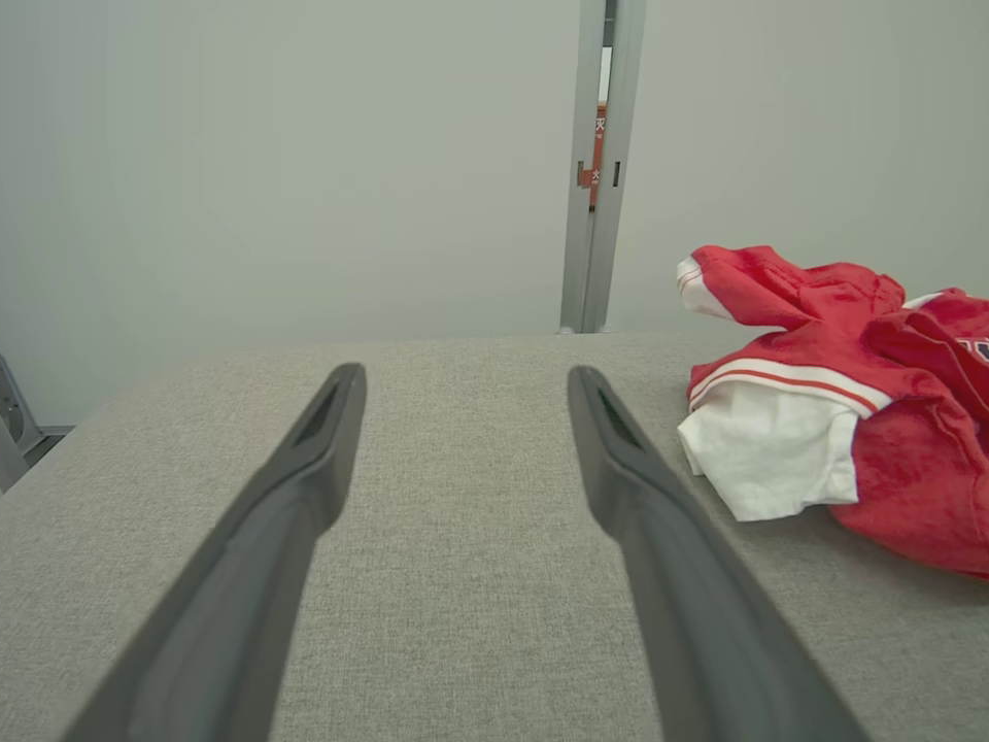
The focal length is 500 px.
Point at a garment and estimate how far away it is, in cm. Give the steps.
Position in the image: (898, 432)
Edge pixels: (868, 538), (909, 300)
Apparent size = √((909 − 868)² + (538 − 300)²) = 242 px
True size ≈ 11.8 cm
Depth = focal length × true size ÷ apparent size = 500 × 11.8 ÷ 242 = 24.4 cm
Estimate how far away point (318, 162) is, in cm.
70.4
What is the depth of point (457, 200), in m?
0.73
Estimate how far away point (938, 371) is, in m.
0.23
